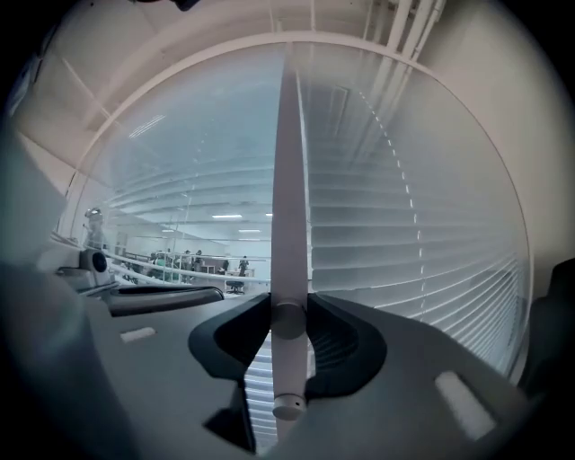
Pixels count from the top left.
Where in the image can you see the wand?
(289, 181)
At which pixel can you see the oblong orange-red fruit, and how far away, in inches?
Can't see any oblong orange-red fruit.
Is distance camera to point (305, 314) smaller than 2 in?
No.
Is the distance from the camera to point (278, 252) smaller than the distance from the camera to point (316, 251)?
Yes.
